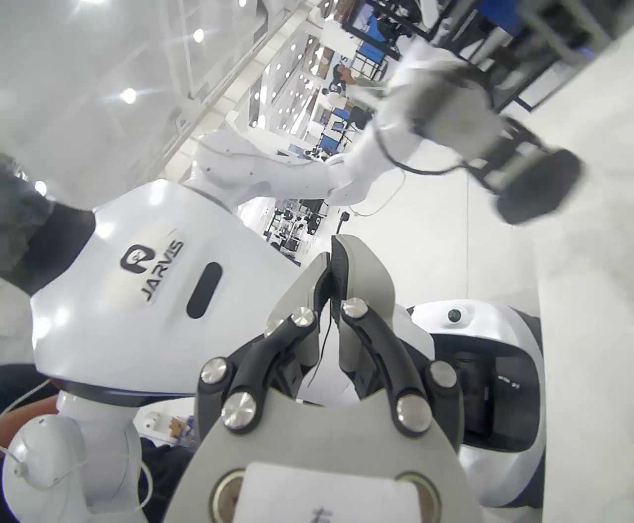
Between the spot at <502, 231> and the spot at <188, 42>, the one lying at greater depth is the spot at <188, 42>.
The straight-line distance between the spot at <472, 250> and the spot at <77, 252> is 5 feet.
Seen from the camera, the spot at <190, 65> lies at a depth of 13 feet.
By my estimate, the spot at <291, 53> is 18 feet from the camera.
A string stretched from the spot at <502, 231> to the spot at <190, 65> would measure 18 feet.
